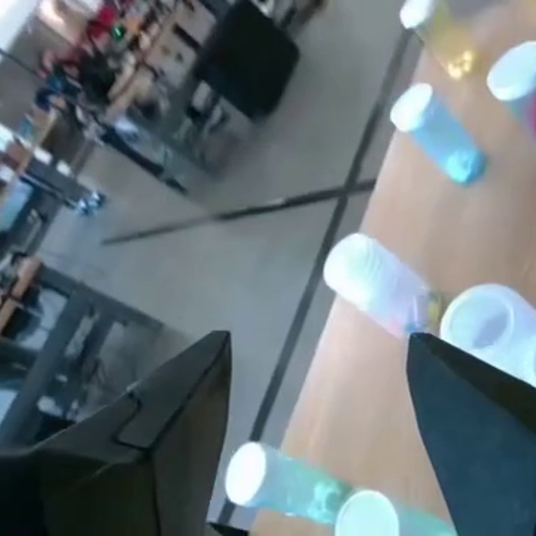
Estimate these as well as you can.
**If I want a cropped picture showing the light blue bottle near x=422, y=118 without the white cap near x=517, y=73, should I cut from the left or right side?**
right

**With x set to the light blue bottle near x=422, y=118's center column, would img[:, x:] contain the white cap near x=517, y=73's center?**
yes

